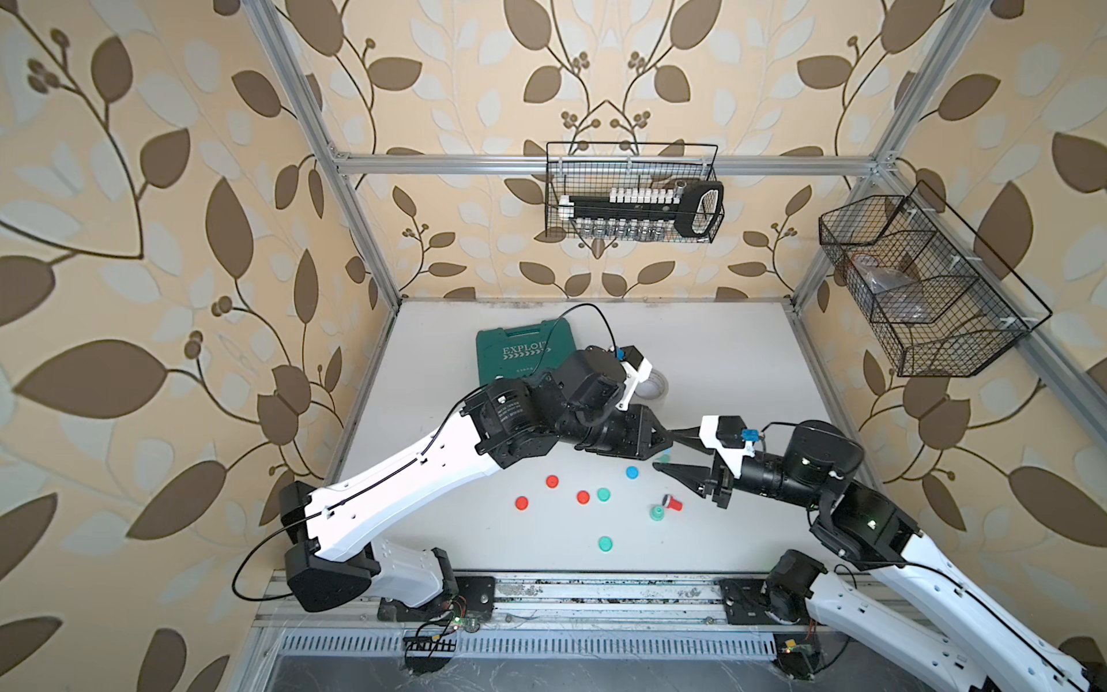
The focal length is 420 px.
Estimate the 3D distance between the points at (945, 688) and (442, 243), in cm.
119.3
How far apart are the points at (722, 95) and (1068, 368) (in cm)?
69.3
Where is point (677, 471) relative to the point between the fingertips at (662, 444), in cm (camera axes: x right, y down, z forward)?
1.5, 3.0, -2.7
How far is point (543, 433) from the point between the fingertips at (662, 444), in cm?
23.4
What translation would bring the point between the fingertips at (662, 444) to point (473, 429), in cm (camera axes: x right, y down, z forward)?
-22.8, -5.9, -18.0
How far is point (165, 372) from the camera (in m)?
0.576
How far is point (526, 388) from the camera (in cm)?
47.9
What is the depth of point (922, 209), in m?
0.799
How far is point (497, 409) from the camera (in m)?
0.434
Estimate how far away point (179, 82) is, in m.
0.602
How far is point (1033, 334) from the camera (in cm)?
60.4
